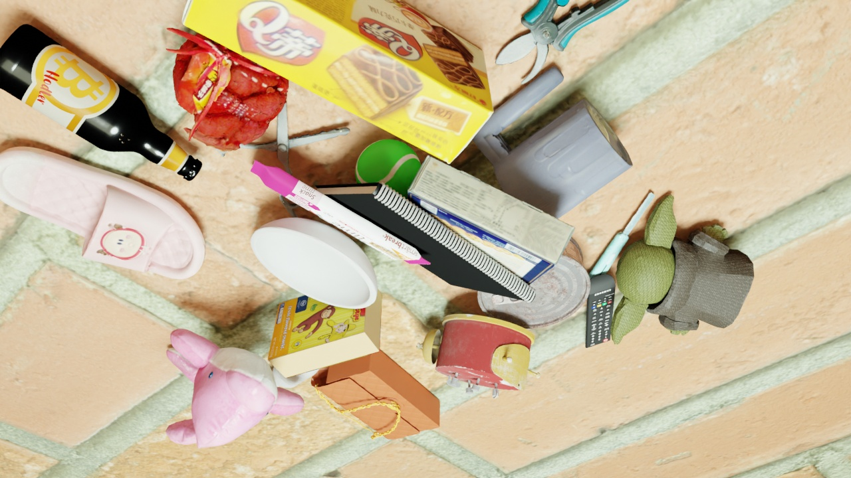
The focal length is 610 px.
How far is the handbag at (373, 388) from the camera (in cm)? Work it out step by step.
Edges: (311, 381), (438, 426)
Actual size parallel to the image plane ≈ 19.5 cm
Size in the image = √((438 − 311)² + (426 − 381)²) = 135 px
Distance from the camera = focal length × actual size ÷ size in the image = 610 × 19.5 ÷ 135 = 88.1 cm
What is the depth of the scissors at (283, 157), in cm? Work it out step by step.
Edges: (347, 127), (290, 216)
Actual size parallel to the image plane ≈ 10.7 cm
Size in the image = √((347 − 290)² + (216 − 127)²) = 106 px
Distance from the camera = focal length × actual size ÷ size in the image = 610 × 10.7 ÷ 106 = 61.6 cm
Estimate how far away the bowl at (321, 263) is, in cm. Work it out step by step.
Edges: (253, 232), (376, 297)
Actual size parallel to the image plane ≈ 15.4 cm
Size in the image = √((376 − 253)² + (297 − 232)²) = 139 px
Distance from the camera = focal length × actual size ÷ size in the image = 610 × 15.4 ÷ 139 = 67.6 cm
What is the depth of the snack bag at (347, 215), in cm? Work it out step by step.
Edges: (253, 162), (425, 264)
Actual size parallel to the image plane ≈ 20.3 cm
Size in the image = √((425 − 253)² + (264 − 162)²) = 200 px
Distance from the camera = focal length × actual size ÷ size in the image = 610 × 20.3 ÷ 200 = 61.9 cm
